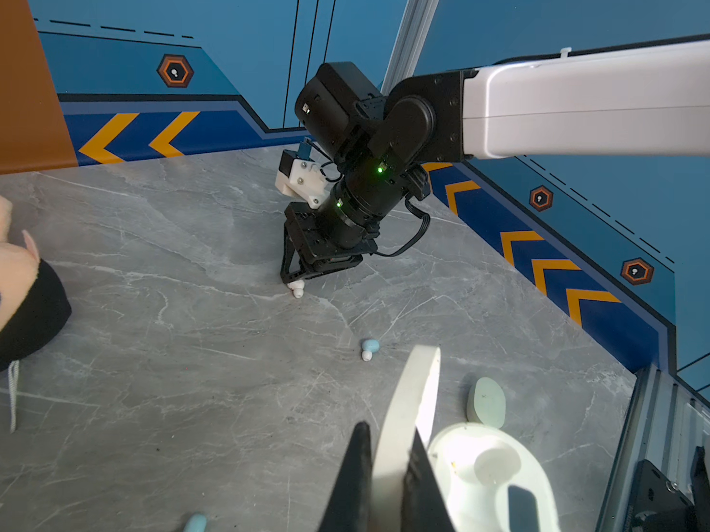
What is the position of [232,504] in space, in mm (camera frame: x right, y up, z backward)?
(-97, -179, -278)

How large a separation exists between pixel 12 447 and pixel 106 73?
403mm

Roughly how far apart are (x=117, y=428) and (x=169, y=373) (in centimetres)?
5.2

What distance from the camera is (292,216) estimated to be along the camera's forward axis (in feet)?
1.124

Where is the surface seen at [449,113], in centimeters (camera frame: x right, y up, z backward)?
(6.7, 10.2, -22.1)

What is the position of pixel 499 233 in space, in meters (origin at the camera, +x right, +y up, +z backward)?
(0.317, 0.067, -0.677)

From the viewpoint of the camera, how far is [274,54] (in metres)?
0.553

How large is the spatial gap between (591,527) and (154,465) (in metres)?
0.432

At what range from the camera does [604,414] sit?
43.3 centimetres

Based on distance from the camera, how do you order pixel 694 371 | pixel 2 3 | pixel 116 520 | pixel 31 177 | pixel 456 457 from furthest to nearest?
pixel 694 371, pixel 31 177, pixel 2 3, pixel 116 520, pixel 456 457

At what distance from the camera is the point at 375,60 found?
0.693m

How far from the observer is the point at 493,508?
95 millimetres

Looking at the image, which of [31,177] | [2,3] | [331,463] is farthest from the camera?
[31,177]

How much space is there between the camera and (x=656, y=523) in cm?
31.6

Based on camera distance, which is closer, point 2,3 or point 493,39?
point 2,3

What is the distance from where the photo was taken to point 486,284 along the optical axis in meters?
0.545

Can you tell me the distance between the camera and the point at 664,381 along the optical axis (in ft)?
1.670

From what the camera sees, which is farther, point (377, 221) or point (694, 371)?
point (694, 371)

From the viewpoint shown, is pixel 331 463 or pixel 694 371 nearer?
pixel 331 463

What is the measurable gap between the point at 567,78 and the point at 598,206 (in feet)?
1.497

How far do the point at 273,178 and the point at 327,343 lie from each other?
30.7 cm

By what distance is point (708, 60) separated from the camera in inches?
5.66

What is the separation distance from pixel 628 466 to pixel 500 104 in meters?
0.459
